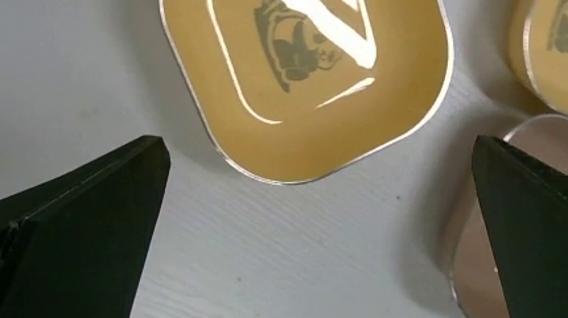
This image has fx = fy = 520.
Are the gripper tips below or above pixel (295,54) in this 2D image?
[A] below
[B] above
[A] below
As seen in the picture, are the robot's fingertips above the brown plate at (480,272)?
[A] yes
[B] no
[A] yes
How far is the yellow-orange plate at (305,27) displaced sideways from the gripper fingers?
0.012 m left
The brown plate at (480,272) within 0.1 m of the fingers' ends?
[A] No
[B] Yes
[A] No
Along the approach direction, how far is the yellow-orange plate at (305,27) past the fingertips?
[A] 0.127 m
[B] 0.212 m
[A] 0.127 m
